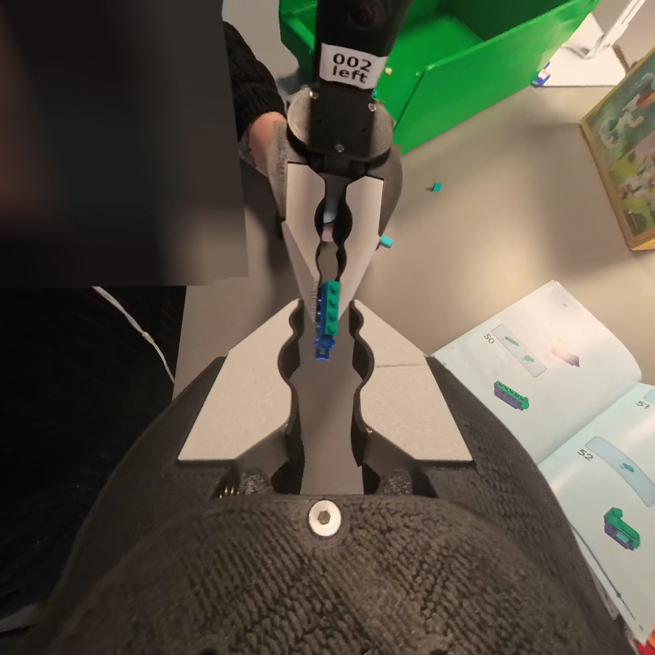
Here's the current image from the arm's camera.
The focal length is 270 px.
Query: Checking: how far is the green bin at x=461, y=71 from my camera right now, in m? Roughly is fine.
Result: 0.25 m
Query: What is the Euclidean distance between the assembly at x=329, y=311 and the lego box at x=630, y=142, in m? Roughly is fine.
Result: 0.43 m
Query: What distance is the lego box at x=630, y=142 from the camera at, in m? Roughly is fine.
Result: 0.31 m
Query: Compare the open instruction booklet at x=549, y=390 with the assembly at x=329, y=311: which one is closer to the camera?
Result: the assembly
